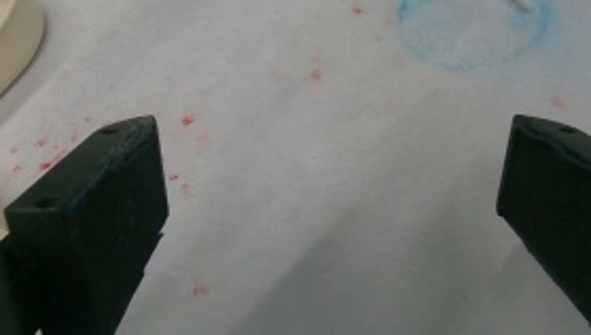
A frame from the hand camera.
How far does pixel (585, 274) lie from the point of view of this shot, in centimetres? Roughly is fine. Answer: about 8 centimetres
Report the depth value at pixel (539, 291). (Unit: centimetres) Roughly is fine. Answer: about 10 centimetres
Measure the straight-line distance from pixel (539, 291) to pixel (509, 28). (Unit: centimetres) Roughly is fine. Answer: about 8 centimetres
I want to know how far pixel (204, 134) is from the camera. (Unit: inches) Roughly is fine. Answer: about 6 inches
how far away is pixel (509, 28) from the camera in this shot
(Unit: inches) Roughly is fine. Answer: about 5 inches
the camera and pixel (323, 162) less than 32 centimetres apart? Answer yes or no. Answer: yes
